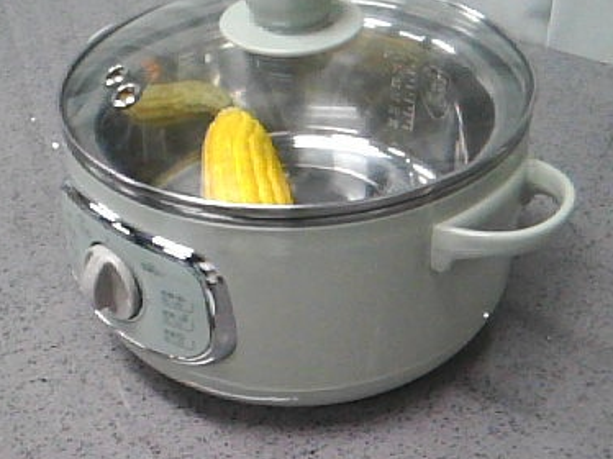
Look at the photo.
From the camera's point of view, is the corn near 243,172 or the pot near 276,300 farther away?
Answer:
The corn is more distant.
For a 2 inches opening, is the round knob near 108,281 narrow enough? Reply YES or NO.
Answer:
YES.
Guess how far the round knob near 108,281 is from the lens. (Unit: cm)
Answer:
Close to 38.3 centimeters.
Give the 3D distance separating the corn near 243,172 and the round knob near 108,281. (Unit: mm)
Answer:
105 millimeters or so.
